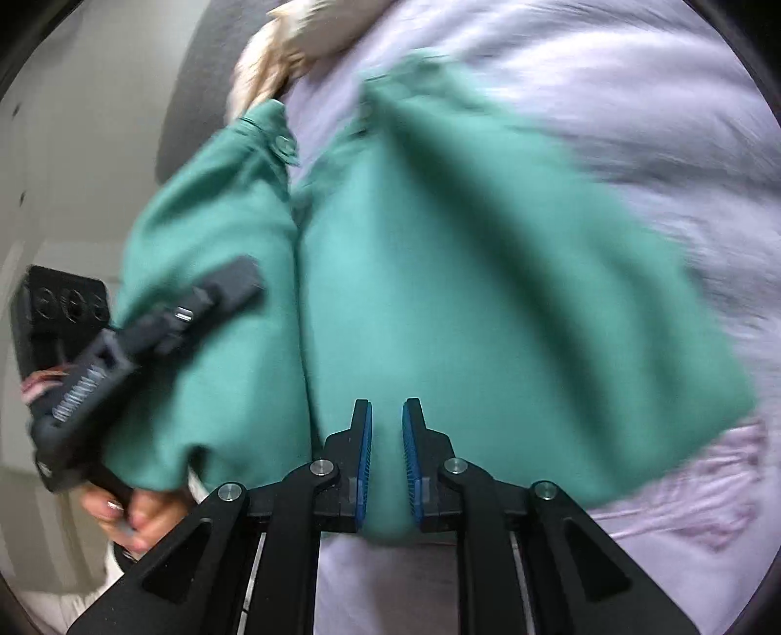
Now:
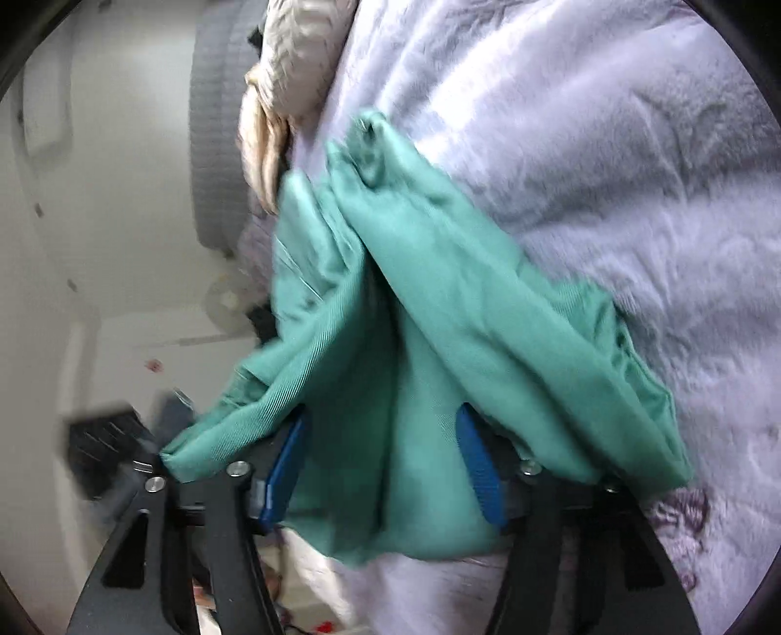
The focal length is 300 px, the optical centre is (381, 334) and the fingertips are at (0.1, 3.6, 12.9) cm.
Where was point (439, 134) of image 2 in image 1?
[517, 85]
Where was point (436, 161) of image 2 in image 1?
[512, 105]
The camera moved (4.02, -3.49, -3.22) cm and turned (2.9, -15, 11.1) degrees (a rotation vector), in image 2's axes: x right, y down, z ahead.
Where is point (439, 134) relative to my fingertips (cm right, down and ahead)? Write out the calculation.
In image 1: (517, 85)
Lens distortion: too large to triangulate
Depth by eye ≈ 11.7 cm
Right of the camera ≈ 2.7 cm
Down from the camera ≈ -9.4 cm
From the fingertips = (right, down, depth) - fingertips = (2.7, -9.4, 11.7) - (0.1, 3.6, 12.9) = (2.6, -13.0, -1.2) cm
Between the fingers? no
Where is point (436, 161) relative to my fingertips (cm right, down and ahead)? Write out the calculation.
In image 1: (512, 105)
Lens distortion: too large to triangulate
Depth by eye ≈ 12.3 cm
Right of the camera ≈ 2.6 cm
Down from the camera ≈ -8.1 cm
From the fingertips = (right, down, depth) - fingertips = (2.6, -8.1, 12.3) - (0.1, 3.6, 12.9) = (2.5, -11.7, -0.6) cm
Between the fingers? no
